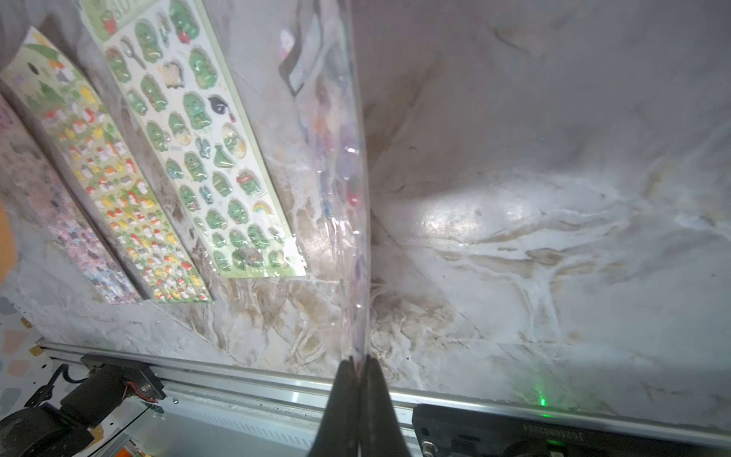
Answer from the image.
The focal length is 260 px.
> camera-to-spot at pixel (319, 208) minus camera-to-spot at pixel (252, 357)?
-11.2 cm.
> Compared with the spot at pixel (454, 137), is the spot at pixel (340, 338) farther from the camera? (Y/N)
Y.
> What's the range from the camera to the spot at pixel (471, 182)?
12.9 cm.
